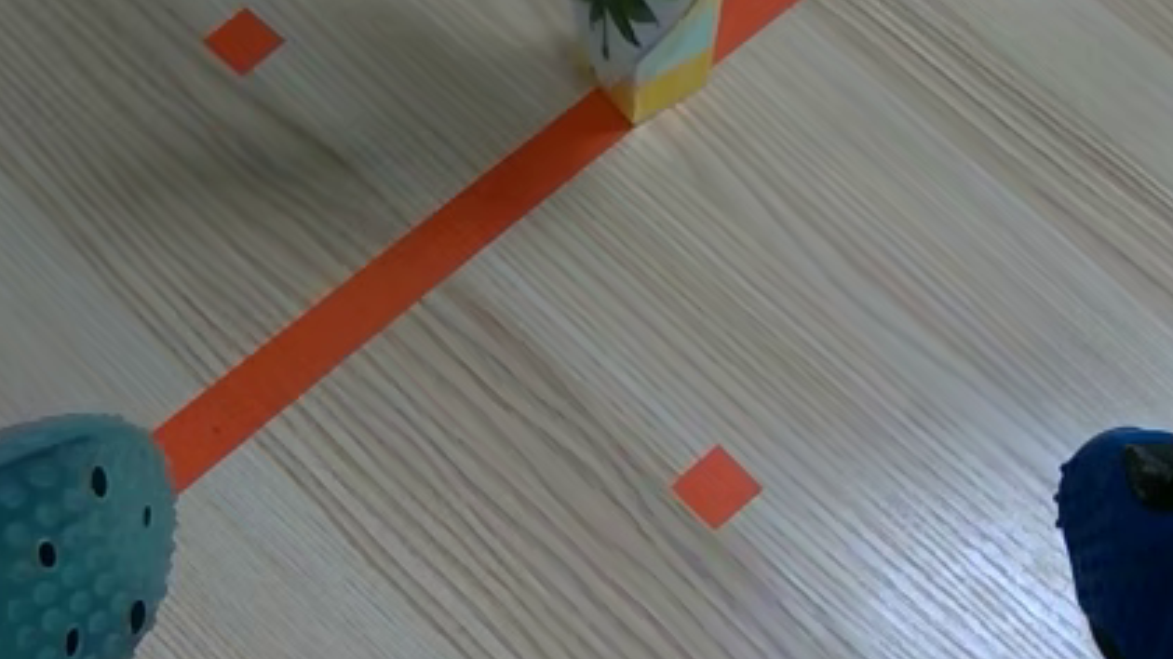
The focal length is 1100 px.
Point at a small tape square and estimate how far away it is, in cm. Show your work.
Location: (716, 487)
Opposite edges: (691, 513), (741, 463)
Apparent span = sqrt((741 - 691)**2 + (513 - 463)**2) = 71 px
True span ~ 2.1 cm
Distance from the camera = focal length * true span / apparent span = 1100 * 2.1 / 71 = 32.5 cm
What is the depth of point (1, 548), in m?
0.09
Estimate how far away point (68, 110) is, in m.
0.34
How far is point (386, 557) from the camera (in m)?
0.31
